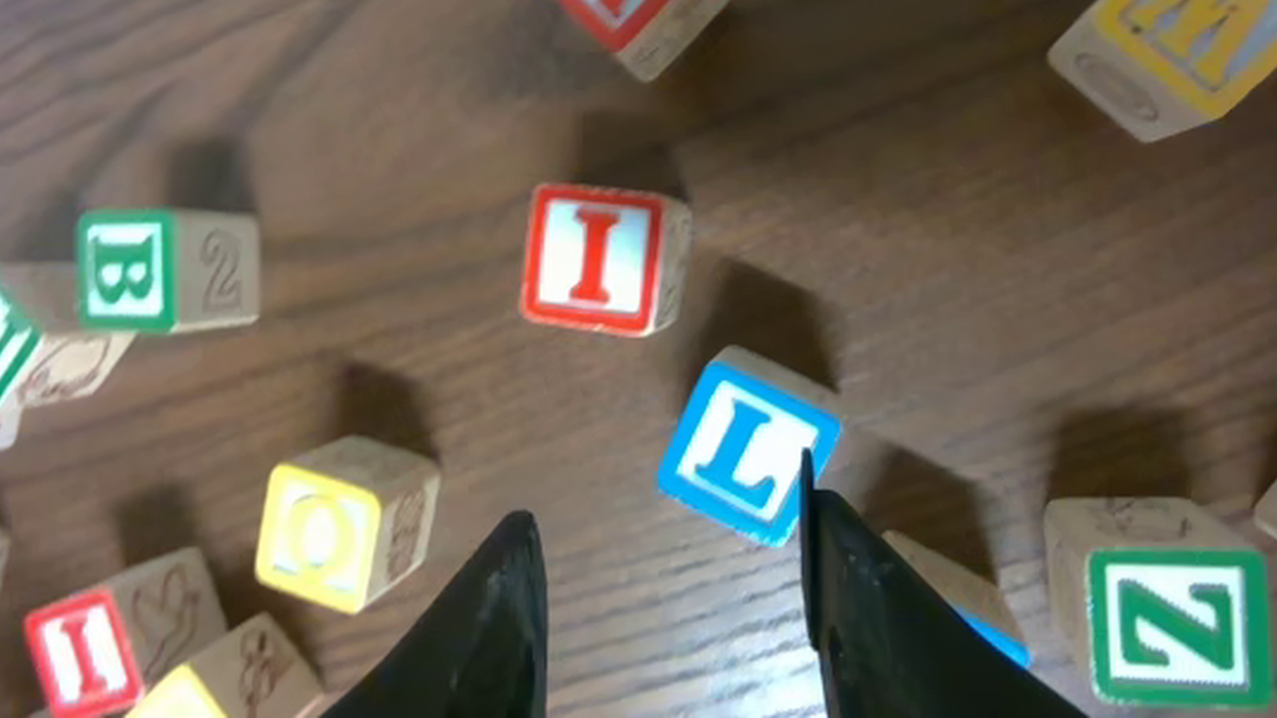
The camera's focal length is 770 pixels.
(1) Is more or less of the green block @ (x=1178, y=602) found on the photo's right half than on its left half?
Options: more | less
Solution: more
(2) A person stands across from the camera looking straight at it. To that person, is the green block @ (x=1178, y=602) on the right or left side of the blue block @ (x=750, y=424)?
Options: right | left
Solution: left
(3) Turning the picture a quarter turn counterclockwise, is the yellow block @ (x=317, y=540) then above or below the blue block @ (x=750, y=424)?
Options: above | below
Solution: below
